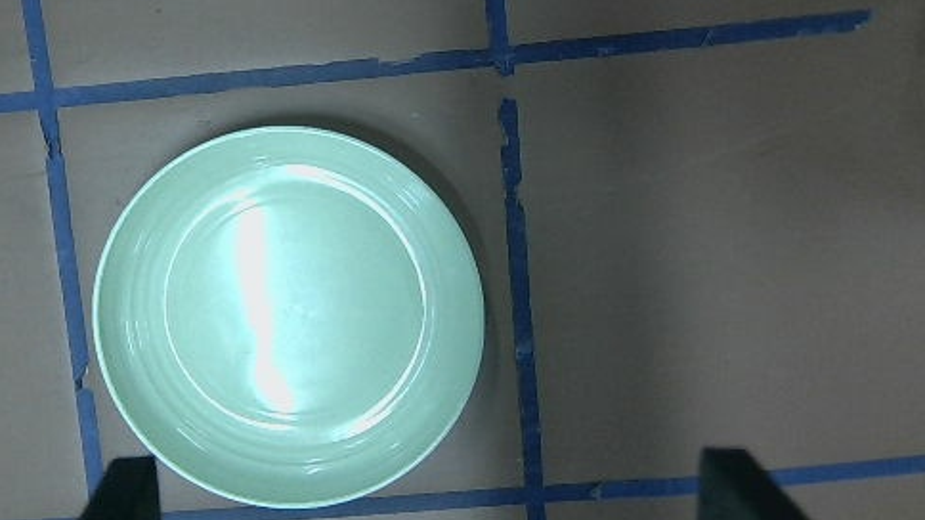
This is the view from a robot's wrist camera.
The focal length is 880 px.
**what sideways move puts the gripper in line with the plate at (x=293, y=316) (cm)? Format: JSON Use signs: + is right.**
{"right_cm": -4.5}

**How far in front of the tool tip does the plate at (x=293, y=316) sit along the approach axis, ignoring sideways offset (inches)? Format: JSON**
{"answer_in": 12.4}

